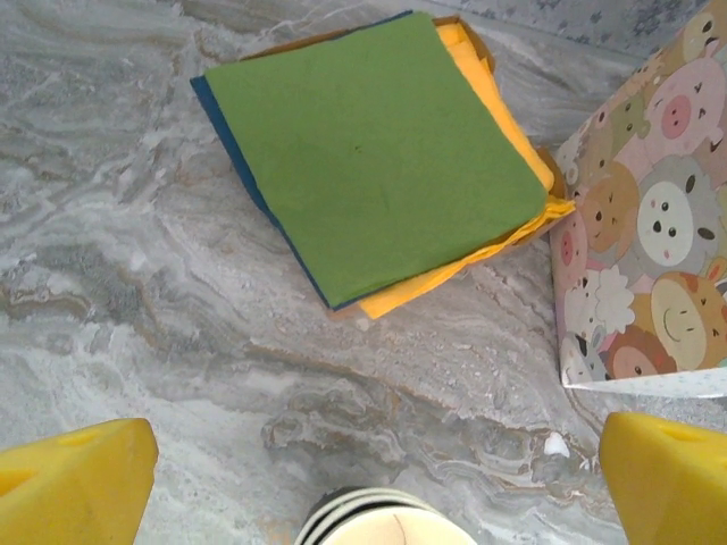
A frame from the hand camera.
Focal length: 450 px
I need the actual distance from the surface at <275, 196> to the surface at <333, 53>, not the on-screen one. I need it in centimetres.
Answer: 12.9
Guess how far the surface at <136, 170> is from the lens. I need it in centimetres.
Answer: 35.6
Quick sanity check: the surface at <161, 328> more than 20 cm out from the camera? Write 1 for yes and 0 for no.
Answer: 1
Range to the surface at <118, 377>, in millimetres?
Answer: 309
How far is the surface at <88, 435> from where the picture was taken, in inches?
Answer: 3.2
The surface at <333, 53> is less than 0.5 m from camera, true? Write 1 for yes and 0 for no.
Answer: 1
